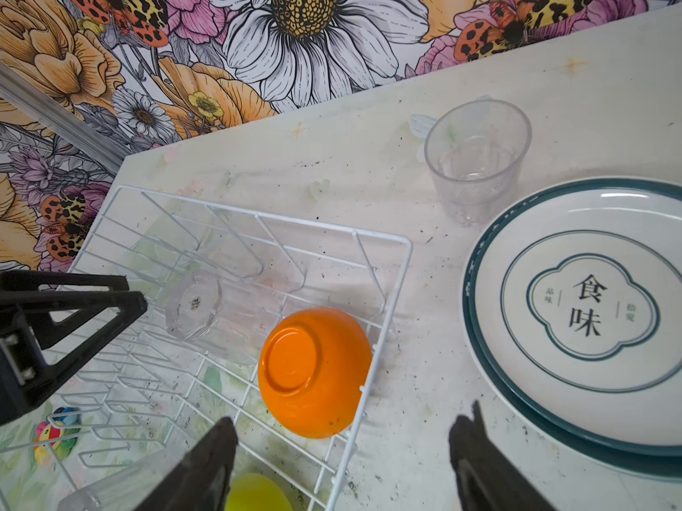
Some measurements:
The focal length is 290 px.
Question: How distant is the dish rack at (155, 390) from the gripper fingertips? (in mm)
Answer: The dish rack at (155, 390) is 414 millimetres away.

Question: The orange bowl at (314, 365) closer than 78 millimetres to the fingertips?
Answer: no

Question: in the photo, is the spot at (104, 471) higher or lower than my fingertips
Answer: The spot at (104, 471) is lower in the photo.

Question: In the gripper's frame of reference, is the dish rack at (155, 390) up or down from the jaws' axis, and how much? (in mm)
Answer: For the arm to point straight at the dish rack at (155, 390), its up/down shift in the gripper's frame is 235 millimetres down.

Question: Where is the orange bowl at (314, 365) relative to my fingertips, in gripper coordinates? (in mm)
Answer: Move 21 millimetres left, 91 millimetres down and 121 millimetres forward.

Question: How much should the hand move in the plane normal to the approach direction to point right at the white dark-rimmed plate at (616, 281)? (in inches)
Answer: Move 8.4 inches right and 0.9 inches down.

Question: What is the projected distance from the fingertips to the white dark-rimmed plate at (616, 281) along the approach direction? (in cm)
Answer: 13.1 centimetres ahead.

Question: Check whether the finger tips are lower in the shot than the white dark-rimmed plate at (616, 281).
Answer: Yes.

